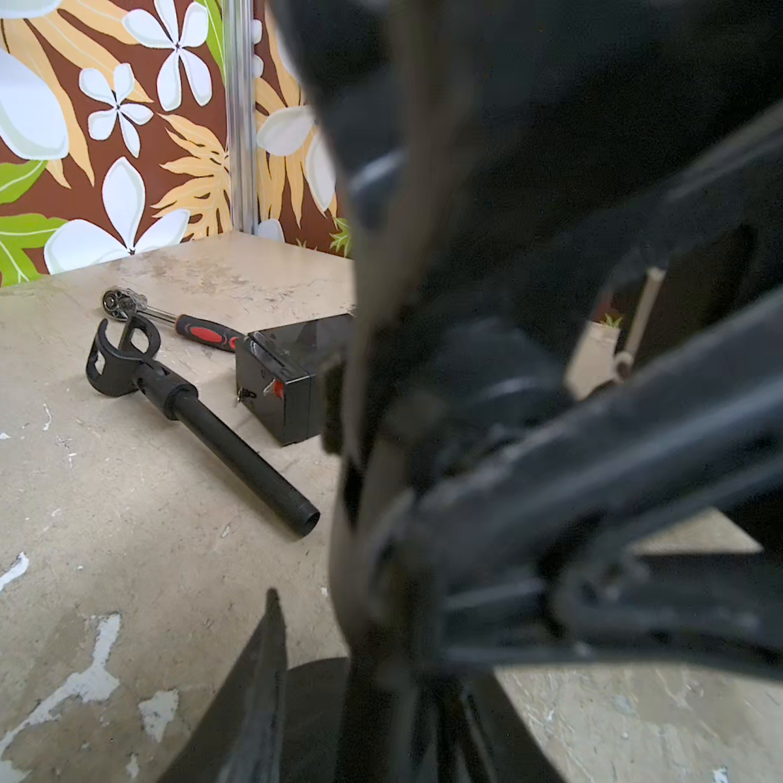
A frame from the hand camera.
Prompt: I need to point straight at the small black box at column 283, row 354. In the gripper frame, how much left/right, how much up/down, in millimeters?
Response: The sideways and vertical offset from the gripper's axis to the small black box at column 283, row 354 is 53 millimeters to the left and 26 millimeters down.

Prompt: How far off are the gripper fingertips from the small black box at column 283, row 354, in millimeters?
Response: Measured at the fingertips, my distance to the small black box at column 283, row 354 is 214 millimeters.

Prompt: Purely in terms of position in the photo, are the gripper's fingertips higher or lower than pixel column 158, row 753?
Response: The gripper's fingertips are higher in the photo.

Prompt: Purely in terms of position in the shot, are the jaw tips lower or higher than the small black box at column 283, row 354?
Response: The jaw tips are lower in the shot.

